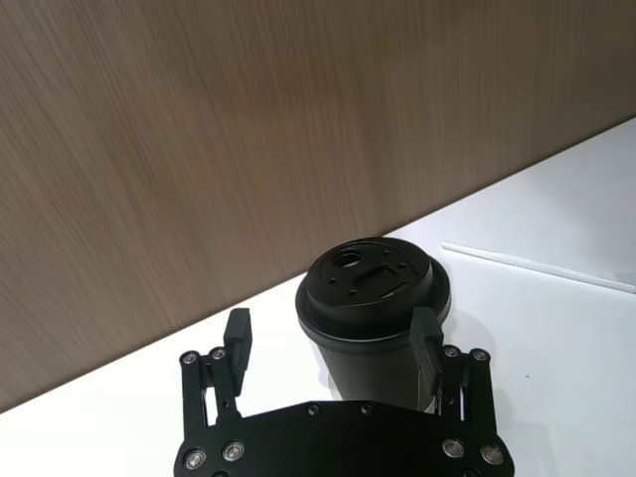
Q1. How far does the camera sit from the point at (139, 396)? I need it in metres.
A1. 0.324 meters

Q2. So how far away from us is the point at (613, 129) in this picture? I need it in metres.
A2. 0.573 meters

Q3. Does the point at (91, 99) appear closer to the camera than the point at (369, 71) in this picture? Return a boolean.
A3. True

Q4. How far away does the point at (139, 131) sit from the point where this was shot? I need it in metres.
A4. 0.308 meters

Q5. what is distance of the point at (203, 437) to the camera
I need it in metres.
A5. 0.114 meters

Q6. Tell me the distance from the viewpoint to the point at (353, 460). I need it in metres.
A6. 0.105 meters

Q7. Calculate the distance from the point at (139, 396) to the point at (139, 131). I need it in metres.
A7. 0.217 meters

